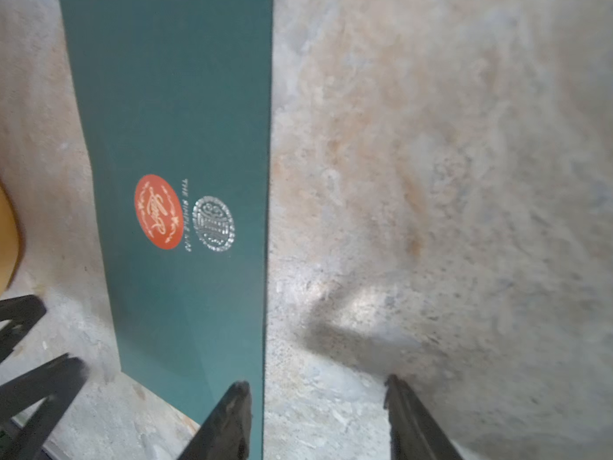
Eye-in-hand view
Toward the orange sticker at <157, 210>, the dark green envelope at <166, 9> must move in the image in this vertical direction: down.
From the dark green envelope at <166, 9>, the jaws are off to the right as seen in the photo.
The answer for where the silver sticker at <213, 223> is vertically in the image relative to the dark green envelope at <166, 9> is down.
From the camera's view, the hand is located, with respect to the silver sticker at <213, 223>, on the right.
